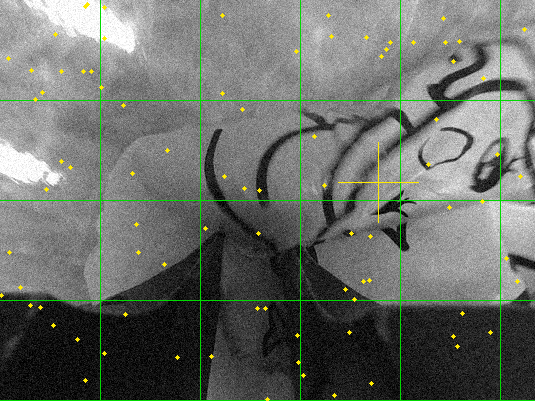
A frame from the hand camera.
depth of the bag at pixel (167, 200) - 13 cm
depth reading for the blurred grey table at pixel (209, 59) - 14 cm
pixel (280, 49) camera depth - 16 cm
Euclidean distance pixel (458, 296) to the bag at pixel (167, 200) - 14 cm
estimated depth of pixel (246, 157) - 13 cm
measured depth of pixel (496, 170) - 16 cm
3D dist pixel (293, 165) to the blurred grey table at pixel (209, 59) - 6 cm
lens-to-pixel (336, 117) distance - 14 cm
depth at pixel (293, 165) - 13 cm
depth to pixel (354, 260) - 15 cm
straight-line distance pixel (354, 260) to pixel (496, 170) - 8 cm
